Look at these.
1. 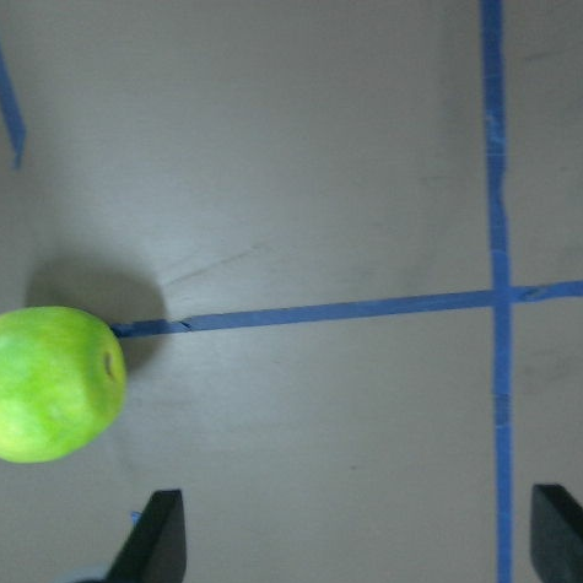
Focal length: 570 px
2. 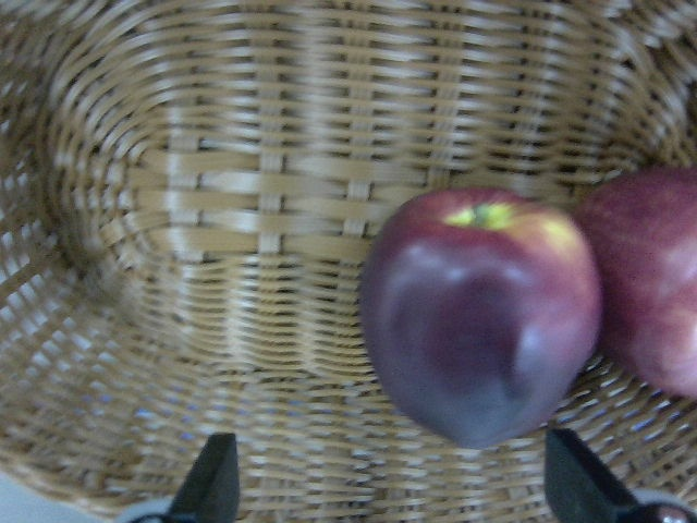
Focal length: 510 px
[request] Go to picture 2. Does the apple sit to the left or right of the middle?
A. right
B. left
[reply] A
